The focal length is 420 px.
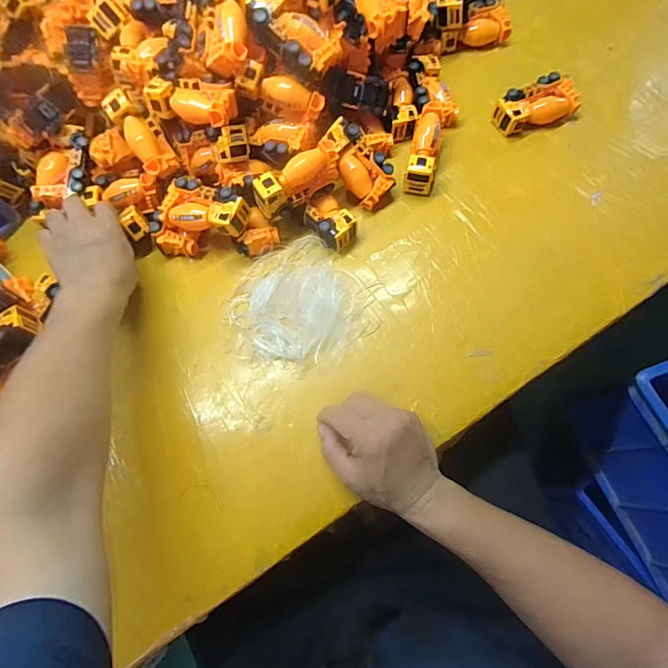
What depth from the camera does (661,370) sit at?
593 millimetres

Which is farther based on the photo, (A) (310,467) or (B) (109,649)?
(A) (310,467)

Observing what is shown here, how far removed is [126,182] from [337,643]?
1.929ft

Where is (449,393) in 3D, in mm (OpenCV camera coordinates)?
(127, 65, 454)

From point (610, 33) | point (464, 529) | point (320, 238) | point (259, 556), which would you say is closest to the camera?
point (464, 529)

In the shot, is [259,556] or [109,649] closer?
[109,649]

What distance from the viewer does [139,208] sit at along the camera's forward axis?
55.3cm

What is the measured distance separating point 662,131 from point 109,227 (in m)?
0.717

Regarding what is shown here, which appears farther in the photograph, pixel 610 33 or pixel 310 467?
pixel 610 33

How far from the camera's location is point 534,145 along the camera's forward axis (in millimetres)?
561

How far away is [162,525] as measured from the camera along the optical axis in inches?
16.79

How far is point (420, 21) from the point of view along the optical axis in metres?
0.557

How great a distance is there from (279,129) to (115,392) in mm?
368

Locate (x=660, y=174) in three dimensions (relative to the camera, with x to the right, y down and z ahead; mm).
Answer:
(414, -203, 526)

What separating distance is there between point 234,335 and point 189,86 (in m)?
0.293

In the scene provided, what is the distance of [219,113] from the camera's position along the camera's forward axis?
45.9 centimetres

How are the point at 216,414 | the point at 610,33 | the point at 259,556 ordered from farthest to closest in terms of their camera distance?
the point at 610,33 > the point at 216,414 > the point at 259,556

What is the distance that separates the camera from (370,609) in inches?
17.93

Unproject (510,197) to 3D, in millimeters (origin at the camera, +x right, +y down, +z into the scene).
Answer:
(226, -175, 531)

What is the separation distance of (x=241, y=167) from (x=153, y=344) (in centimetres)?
24.2

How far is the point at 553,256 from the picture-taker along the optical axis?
501 millimetres

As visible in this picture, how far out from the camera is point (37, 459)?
29.2 centimetres

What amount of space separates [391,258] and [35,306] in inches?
17.10
